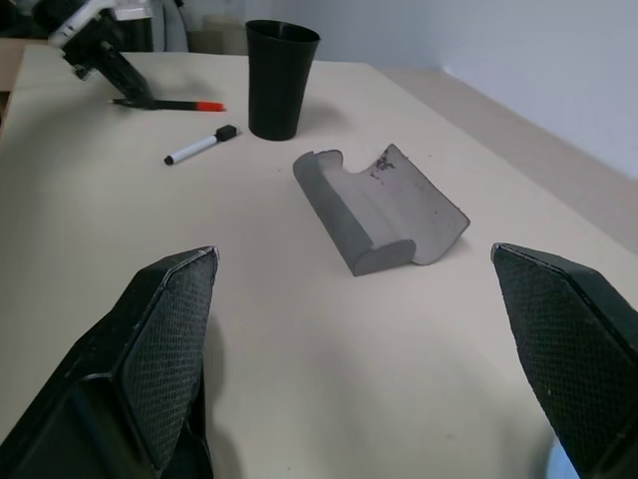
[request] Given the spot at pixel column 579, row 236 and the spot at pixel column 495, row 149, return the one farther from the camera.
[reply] spot at pixel column 495, row 149
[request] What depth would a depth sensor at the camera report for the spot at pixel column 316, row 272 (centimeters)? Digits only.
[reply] 32.0
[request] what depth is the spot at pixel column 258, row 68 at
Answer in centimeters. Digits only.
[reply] 41.2
